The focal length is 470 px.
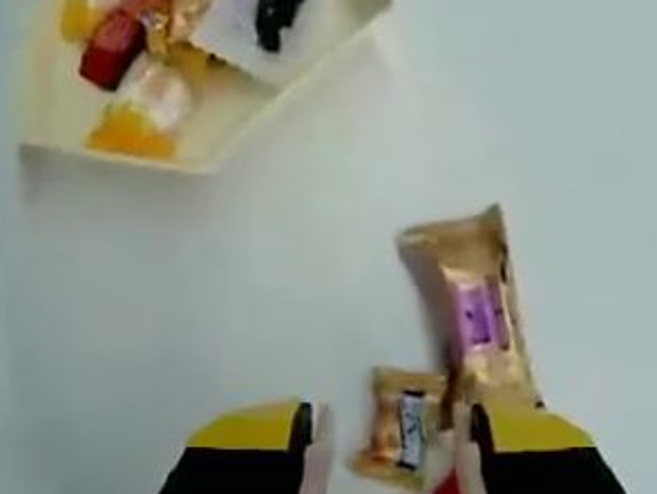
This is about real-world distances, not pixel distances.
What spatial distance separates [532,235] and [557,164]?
39mm

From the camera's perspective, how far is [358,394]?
0.562 ft

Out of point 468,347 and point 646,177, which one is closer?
point 468,347

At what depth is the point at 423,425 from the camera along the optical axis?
161mm

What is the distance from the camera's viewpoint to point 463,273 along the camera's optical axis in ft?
0.544

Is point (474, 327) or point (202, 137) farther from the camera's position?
point (202, 137)

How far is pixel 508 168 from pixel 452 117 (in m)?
0.035

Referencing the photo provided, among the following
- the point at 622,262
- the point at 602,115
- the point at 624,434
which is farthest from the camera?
the point at 602,115

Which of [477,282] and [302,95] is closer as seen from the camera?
[477,282]

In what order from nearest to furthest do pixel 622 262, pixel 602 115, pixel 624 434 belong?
1. pixel 624 434
2. pixel 622 262
3. pixel 602 115

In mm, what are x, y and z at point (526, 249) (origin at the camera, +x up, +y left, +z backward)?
(-2, -81, -184)

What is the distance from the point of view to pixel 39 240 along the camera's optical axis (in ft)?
0.661

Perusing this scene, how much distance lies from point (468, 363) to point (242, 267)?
0.095 meters

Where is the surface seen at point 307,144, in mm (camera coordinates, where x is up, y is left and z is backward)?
(45, 10, -206)

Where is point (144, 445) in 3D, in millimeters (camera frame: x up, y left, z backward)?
(-80, 76, -169)

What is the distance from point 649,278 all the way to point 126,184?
9.49 inches

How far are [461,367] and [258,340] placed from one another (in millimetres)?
77

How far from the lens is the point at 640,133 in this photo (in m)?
0.197

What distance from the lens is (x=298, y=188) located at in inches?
7.87

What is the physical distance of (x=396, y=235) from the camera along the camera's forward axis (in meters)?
0.190

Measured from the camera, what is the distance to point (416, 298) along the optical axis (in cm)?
18.1

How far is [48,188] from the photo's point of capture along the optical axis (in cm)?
21.0

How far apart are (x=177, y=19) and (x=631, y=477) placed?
0.283 m
